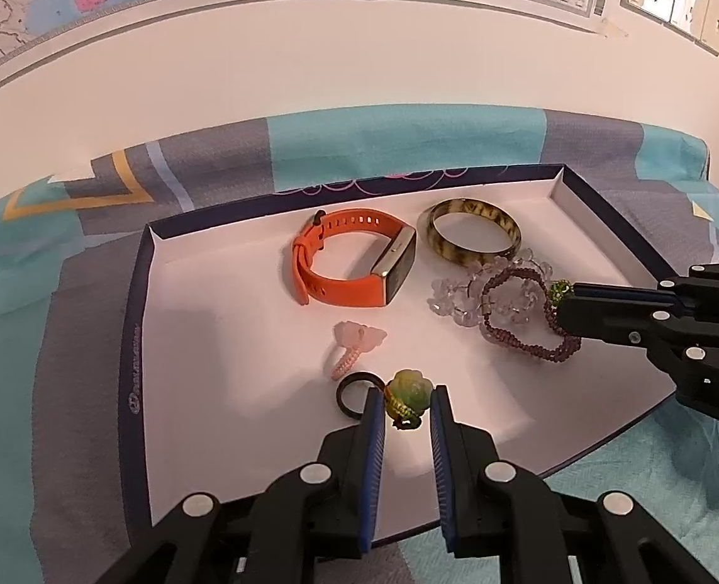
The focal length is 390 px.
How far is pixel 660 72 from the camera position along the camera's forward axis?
304 millimetres

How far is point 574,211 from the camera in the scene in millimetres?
259

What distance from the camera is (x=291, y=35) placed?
230 mm

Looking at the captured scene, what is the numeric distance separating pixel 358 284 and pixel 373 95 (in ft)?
0.591

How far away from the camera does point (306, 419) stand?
0.156 meters

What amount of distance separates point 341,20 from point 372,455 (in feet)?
0.908

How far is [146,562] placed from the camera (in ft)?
0.169

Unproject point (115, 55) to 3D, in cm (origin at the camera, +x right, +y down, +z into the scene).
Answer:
(-17.8, -16.6, 19.4)

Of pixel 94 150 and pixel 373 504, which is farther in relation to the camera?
pixel 94 150

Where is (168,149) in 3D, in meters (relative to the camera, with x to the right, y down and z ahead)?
(-0.142, -0.104, 0.246)

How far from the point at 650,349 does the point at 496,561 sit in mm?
101

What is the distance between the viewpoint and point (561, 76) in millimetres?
298

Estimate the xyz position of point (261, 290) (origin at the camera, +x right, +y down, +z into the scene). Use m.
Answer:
(-0.053, -0.001, 0.203)

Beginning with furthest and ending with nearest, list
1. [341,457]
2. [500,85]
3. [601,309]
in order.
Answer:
[500,85] → [601,309] → [341,457]

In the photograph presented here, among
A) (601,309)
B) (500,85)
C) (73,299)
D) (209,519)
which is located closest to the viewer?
(209,519)

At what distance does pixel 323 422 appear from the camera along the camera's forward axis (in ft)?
0.509

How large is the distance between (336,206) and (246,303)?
8.1cm

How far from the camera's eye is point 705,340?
90 millimetres

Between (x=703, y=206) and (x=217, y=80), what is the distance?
0.504m

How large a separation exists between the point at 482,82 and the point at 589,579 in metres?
0.347

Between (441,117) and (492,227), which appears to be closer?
(492,227)

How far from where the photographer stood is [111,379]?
16.4 centimetres

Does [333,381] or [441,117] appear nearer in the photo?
[333,381]
